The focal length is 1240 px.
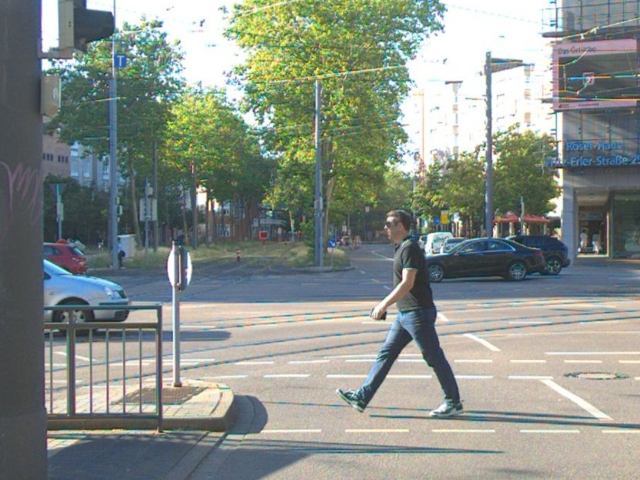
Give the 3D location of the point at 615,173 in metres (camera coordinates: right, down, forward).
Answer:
(15.13, -3.27, 62.67)

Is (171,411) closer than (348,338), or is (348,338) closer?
(171,411)

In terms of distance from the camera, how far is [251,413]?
37.0 feet

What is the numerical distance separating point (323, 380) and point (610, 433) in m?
4.56

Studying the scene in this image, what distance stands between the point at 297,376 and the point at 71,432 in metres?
4.35

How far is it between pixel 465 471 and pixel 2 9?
13.1ft

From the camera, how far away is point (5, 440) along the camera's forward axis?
24.6 feet

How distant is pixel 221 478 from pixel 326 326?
1394cm

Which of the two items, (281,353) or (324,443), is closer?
(324,443)

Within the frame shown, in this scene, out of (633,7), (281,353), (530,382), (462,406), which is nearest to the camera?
(462,406)

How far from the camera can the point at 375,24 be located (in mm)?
66096

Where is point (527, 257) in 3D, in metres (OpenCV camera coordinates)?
(7.51, 0.59, 44.54)

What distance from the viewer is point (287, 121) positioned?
78227 mm

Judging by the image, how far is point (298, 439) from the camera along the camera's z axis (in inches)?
382

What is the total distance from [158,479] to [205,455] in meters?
0.93

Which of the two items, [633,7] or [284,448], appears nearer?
[284,448]

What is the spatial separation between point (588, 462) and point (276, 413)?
11.4ft

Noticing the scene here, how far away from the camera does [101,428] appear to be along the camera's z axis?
33.5ft

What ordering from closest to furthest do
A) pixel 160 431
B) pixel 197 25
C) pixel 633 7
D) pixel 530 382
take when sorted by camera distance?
pixel 160 431, pixel 530 382, pixel 197 25, pixel 633 7

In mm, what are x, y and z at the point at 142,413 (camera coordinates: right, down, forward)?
(-1404, 1317, 10100)

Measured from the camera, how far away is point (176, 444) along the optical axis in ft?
31.1

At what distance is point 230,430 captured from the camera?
1022 cm

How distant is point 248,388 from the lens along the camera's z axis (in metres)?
13.0
